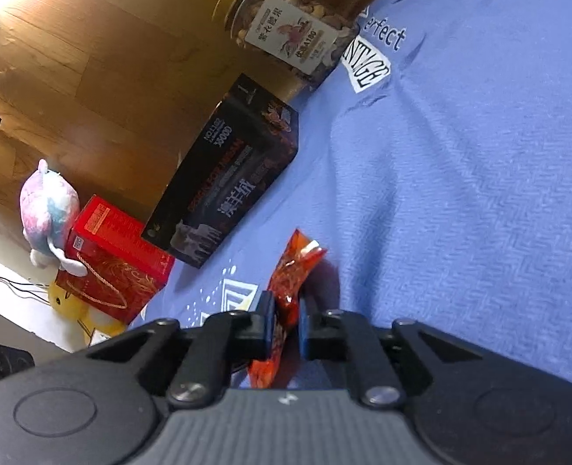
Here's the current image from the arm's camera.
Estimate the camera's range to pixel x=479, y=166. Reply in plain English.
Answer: 10.9 centimeters, roughly.
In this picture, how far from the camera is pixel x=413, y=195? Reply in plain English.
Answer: Somewhere near 13.4 centimeters.
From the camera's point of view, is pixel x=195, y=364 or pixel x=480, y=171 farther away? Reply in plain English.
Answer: It would be pixel x=480, y=171.
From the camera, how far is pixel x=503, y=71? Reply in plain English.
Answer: Looks like 11.1 centimeters.
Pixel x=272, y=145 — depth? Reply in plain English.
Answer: Maybe 29.2 centimeters.
